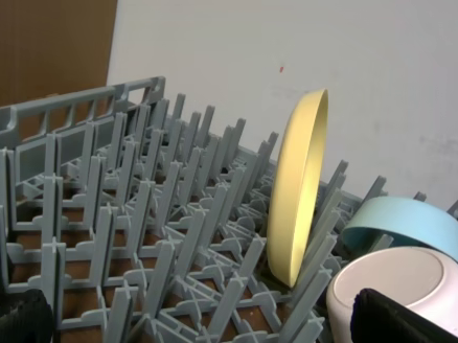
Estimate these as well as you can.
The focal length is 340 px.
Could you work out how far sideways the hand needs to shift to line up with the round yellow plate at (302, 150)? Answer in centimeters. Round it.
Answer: Right by 8 centimeters
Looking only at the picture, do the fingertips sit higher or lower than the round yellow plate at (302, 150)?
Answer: Lower
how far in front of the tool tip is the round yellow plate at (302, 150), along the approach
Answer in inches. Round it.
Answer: About 6 inches
